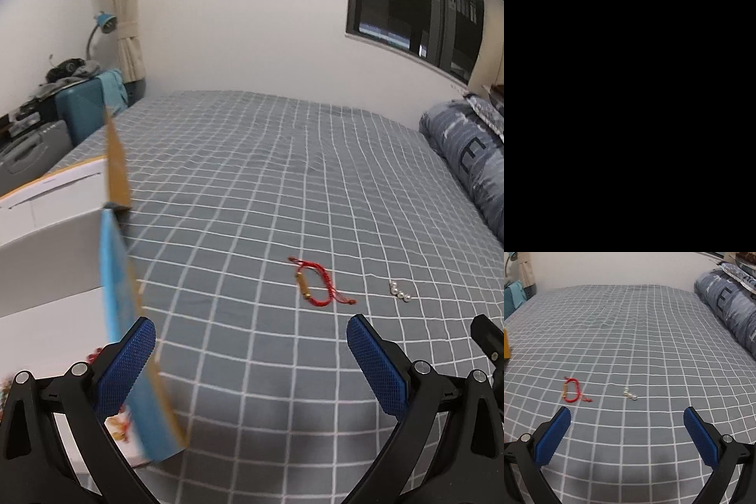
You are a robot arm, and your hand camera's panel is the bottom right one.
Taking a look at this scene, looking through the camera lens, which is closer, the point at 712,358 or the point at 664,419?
the point at 664,419

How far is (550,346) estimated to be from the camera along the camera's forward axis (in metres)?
0.454

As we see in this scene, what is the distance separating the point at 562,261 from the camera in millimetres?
750

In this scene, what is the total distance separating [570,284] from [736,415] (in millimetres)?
1339

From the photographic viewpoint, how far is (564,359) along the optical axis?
399 mm

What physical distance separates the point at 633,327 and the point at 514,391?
50.4 centimetres

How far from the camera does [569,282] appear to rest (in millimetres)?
903

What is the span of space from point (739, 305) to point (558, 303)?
3.541 ft

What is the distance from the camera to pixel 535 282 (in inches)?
33.41

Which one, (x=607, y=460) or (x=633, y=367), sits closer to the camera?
(x=607, y=460)

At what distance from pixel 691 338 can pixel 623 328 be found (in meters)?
0.286

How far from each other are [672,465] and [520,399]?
14.92 inches

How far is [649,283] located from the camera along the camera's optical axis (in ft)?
2.986

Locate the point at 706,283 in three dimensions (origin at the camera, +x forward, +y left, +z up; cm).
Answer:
(70.3, -53.6, 64.8)

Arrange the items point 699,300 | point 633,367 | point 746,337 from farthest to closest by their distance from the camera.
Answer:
point 699,300 > point 746,337 > point 633,367

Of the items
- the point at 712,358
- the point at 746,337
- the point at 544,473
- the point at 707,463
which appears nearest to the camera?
the point at 707,463

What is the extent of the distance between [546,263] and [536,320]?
0.679 metres

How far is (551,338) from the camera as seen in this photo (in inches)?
19.52

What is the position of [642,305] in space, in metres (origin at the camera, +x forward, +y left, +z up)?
(0.740, -0.074, 0.421)

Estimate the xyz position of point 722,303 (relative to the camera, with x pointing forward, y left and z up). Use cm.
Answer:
(58.0, -52.5, 41.2)

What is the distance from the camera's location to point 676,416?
282 mm

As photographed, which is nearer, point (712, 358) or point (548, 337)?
point (712, 358)

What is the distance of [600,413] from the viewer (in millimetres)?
279
